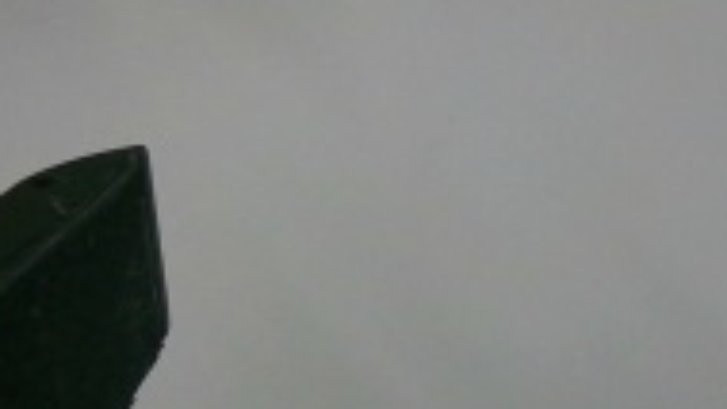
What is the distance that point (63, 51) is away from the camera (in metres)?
0.28

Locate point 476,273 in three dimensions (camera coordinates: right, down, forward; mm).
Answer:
(29, 17, 211)

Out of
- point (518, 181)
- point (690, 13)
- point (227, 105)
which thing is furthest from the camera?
point (690, 13)

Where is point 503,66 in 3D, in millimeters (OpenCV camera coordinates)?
(45, -44, 261)

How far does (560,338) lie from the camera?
0.20m

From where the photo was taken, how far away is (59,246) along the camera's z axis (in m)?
0.07

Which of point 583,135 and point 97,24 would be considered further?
point 97,24

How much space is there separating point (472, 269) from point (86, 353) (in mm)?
142

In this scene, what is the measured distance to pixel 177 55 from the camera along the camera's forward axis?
0.890 feet

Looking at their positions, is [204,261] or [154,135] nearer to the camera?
[204,261]

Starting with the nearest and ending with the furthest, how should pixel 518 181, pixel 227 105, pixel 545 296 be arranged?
1. pixel 545 296
2. pixel 518 181
3. pixel 227 105

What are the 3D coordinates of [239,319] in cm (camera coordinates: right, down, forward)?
(-2.8, 2.7, 20.7)

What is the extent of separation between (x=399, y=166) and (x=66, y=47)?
118mm

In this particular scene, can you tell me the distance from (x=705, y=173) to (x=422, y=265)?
8.7cm

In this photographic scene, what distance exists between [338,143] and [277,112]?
0.02 m

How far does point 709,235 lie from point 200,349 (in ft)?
0.43

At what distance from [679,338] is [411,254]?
0.07m

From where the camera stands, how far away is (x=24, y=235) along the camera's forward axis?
0.242ft

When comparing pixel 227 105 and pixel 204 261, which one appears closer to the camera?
pixel 204 261

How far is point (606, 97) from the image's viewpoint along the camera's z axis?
250 mm

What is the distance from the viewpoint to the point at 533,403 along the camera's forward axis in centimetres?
18.7

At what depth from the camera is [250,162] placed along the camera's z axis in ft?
0.79

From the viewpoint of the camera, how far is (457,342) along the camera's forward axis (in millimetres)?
199
